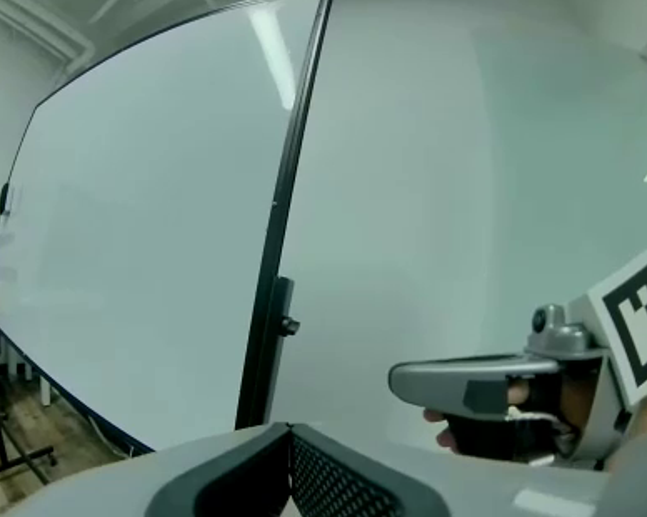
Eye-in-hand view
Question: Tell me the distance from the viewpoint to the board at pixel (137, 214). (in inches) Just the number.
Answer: 13.5

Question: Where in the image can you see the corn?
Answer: Not in the image

